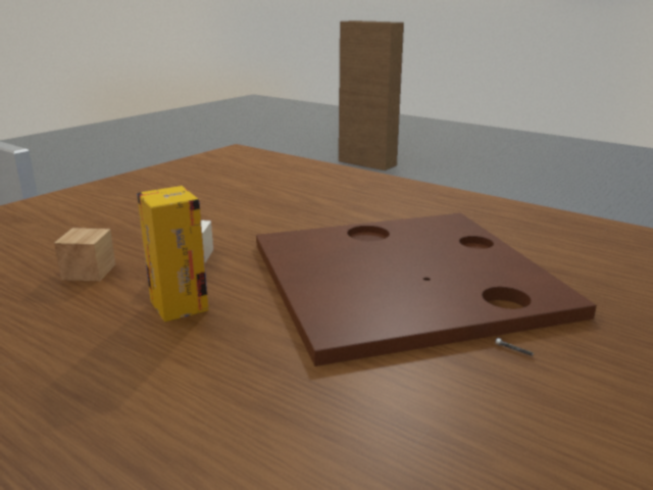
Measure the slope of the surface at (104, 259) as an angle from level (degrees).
approximately 90°

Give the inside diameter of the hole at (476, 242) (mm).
approximately 31 mm

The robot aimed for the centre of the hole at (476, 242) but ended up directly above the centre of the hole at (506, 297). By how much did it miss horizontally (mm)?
approximately 104 mm

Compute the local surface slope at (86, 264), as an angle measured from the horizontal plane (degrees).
approximately 90°

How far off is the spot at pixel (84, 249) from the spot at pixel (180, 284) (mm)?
approximately 108 mm

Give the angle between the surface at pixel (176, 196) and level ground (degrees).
approximately 0°

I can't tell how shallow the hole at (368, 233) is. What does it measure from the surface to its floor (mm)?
approximately 7 mm

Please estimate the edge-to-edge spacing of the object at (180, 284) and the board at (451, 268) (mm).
approximately 56 mm

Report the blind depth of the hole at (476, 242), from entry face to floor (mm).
approximately 8 mm

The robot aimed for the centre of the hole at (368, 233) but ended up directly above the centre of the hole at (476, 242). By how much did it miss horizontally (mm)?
approximately 98 mm

